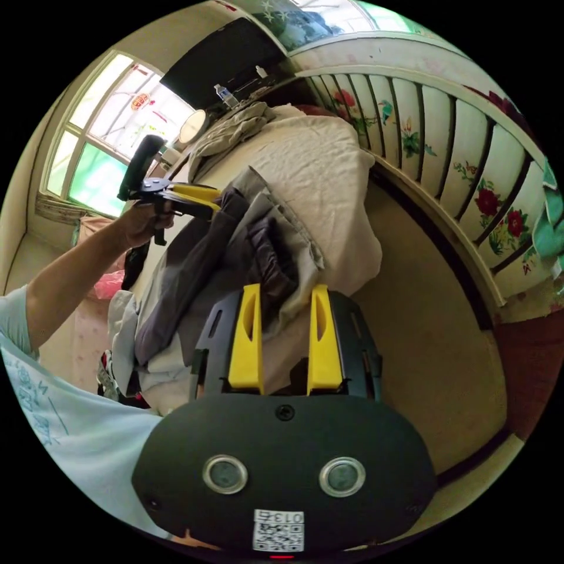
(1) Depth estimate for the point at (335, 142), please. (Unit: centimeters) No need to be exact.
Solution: ~22 cm.
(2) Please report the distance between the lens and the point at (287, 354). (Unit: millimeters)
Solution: ~183 mm.
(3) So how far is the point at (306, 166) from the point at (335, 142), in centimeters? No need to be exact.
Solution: ~8 cm.
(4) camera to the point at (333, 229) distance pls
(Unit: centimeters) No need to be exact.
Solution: ~18 cm.
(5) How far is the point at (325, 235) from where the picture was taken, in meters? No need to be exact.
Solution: ~0.19 m.
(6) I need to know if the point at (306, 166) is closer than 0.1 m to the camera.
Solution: Nope.
